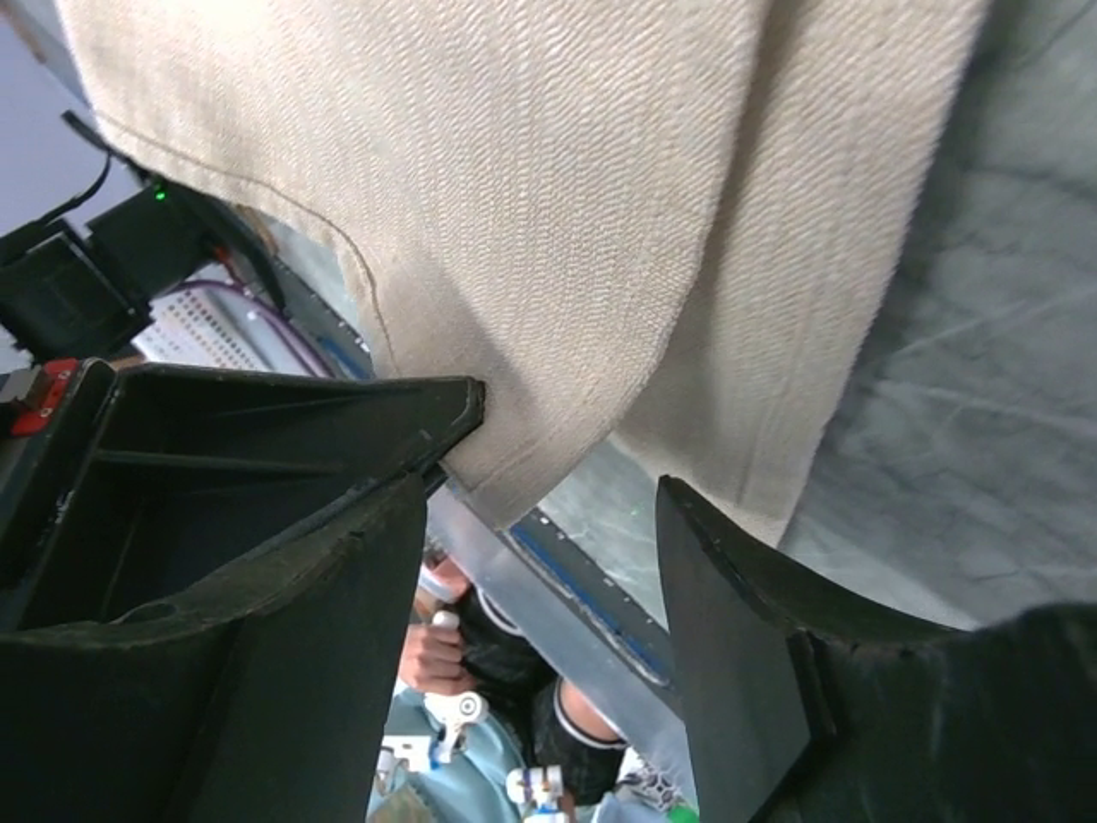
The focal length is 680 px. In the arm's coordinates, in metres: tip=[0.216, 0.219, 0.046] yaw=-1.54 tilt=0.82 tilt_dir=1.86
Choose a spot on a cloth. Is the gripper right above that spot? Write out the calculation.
Cloth: at (532, 179)
Spot straight below the gripper: (554, 477)
Gap right in the picture ≈ -0.026 m
Gap up in the picture ≈ 0.055 m
Picture right, in the arm's axes = (cos(yaw), sin(yaw)) = (cos(-1.54), sin(-1.54)) = (0.031, -1.000)
Picture up, in the arm's axes = (-sin(yaw), cos(yaw)) = (1.000, 0.031)
Move = gap right × picture right + gap up × picture up = -0.026 × (0.031, -1.000) + 0.055 × (1.000, 0.031) = (0.054, 0.028) m
Target = tip + move = (0.216, 0.219) + (0.054, 0.028) = (0.270, 0.247) m
Distance to move = √(0.054² + 0.028²) = 0.061 m
Lined up (within 0.02 m)? 0.061 ≥ 0.02, so no
